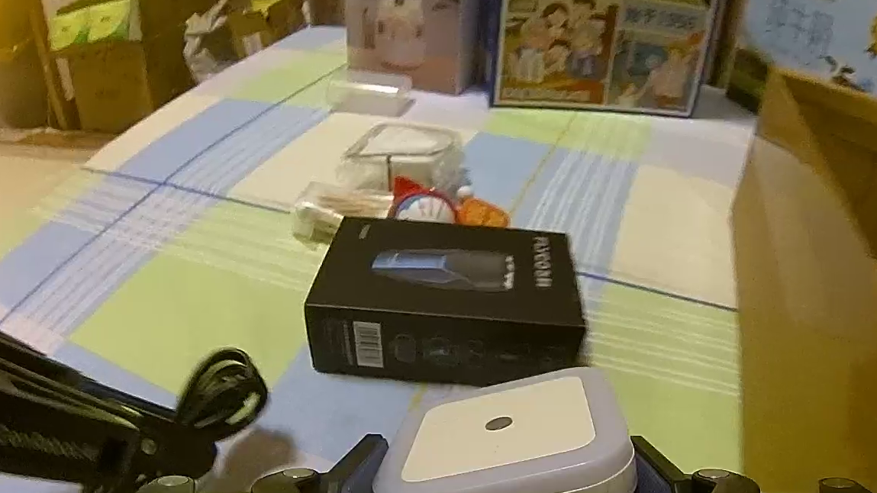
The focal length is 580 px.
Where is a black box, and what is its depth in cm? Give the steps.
Pixel: (410, 301)
Edges: (309, 292), (583, 314)
Span in the image = sqrt((583 - 309)^2 + (314 - 292)^2) = 275 px
Physical span: about 12.5 cm
Depth = focal length * physical span / span in the image = 580 * 12.5 / 275 = 26.4 cm
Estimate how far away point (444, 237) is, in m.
0.290
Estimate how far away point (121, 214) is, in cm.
36.6
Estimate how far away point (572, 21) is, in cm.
48.1
